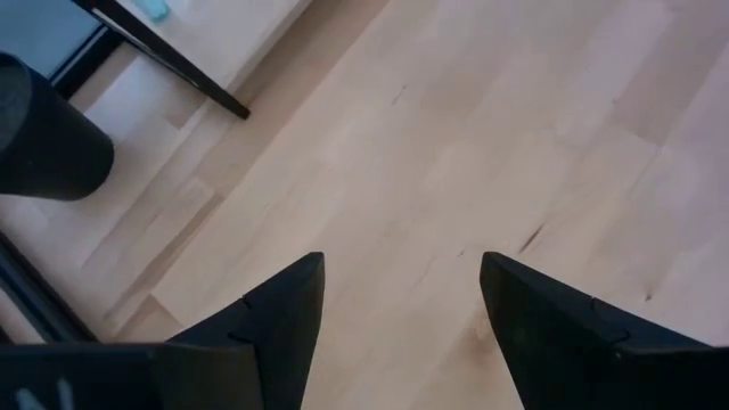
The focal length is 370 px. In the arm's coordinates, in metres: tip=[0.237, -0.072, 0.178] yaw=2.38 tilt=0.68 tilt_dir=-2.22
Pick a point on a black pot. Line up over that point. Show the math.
Black pot: pixel (57, 149)
Where the gripper would land: (406, 311)
Gap right in the picture ≈ -0.293 m
Gap up in the picture ≈ 0.134 m
Picture right, in the arm's axes = (cos(yaw), sin(yaw)) = (cos(2.38), sin(2.38)) = (-0.724, 0.690)
Picture up, in the arm's axes = (-sin(yaw), cos(yaw)) = (-0.690, -0.724)
Move = gap right · picture right + gap up · picture up = -0.293 · (-0.724, 0.690) + 0.134 · (-0.690, -0.724) = (0.120, -0.299) m
Goal = tip + move = (0.237, -0.072) + (0.120, -0.299) = (0.357, -0.371) m
Distance to move = √(0.120² + (-0.299)²) = 0.322 m
Already lined up (within 0.02 m)? 0.322 ≥ 0.02, so no
